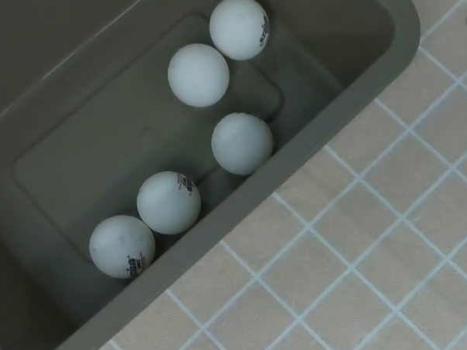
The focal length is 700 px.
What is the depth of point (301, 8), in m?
0.463
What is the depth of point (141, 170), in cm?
47.8
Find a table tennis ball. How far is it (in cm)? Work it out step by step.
Location: (238, 20)
Opposite edges: (217, 5), (262, 49)
Apparent span = sqrt((262 - 217)^2 + (49 - 5)^2) = 63 px
Actual span: about 4.0 cm
Distance from the camera = focal length * actual span / apparent span = 700 * 4.0 / 63 = 44.4 cm
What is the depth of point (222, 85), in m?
0.461
